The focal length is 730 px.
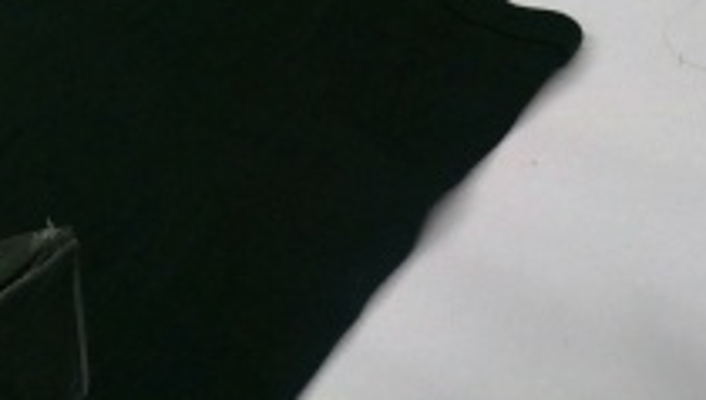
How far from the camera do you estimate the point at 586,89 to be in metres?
0.23

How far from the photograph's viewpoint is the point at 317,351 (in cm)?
18.6

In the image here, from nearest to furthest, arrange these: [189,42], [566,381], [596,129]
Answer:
1. [566,381]
2. [596,129]
3. [189,42]

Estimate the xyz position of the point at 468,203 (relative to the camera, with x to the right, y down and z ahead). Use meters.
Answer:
(0.033, 0.001, 0.209)

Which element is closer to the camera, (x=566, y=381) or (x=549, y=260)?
(x=566, y=381)

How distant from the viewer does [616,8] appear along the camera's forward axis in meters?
0.25

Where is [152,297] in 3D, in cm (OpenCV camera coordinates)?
(-5.7, 2.8, 21.0)

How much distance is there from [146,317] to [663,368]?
5.29 inches

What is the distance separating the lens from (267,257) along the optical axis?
8.28 inches

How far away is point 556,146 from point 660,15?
0.07 meters

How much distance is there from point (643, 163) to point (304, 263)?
9.9cm

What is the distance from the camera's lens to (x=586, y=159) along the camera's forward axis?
0.21 meters

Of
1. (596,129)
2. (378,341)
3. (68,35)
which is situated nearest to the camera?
(378,341)

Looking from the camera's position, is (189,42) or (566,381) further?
(189,42)

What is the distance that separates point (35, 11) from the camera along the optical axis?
1.168 ft

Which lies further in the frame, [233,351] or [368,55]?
[368,55]

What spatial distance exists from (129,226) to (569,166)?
0.446 ft

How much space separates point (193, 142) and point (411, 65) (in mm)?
81

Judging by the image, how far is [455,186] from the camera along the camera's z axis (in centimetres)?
21.5

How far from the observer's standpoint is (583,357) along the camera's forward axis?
168 millimetres

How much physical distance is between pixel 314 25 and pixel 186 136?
2.72 inches

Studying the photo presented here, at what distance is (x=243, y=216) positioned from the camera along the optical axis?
0.734ft

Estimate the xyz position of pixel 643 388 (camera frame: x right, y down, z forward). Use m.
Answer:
(0.064, 0.041, 0.160)
